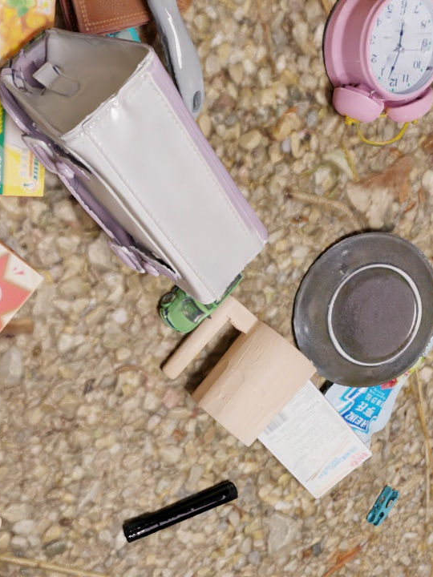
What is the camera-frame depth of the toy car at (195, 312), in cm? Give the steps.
Opposite edges: (174, 330), (240, 273)
True size across the view ≈ 8.5 cm
Apparent size = √((240 - 174)² + (330 - 273)²) = 87 px
Focal length ≈ 740 px
Depth = focal length · true size / apparent size = 740 · 8.5 / 87 = 72.3 cm
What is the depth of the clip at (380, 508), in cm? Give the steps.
Opposite edges: (393, 488), (371, 524)
True size across the view ≈ 5.5 cm
Apparent size = √((393 - 371)² + (524 - 488)²) = 42 px
Depth = focal length · true size / apparent size = 740 · 5.5 / 42 = 96.9 cm
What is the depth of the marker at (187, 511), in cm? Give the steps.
Opposite edges: (122, 533), (236, 486)
True size across the view ≈ 13.2 cm
Apparent size = √((236 - 122)² + (533 - 486)²) = 123 px
Depth = focal length · true size / apparent size = 740 · 13.2 / 123 = 79.4 cm
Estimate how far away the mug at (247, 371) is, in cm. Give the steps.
Opposite edges: (195, 329), (282, 409)
True size across the view ≈ 11.9 cm
Apparent size = √((282 - 195)² + (409 - 329)²) = 118 px
Depth = focal length · true size / apparent size = 740 · 11.9 / 118 = 74.6 cm
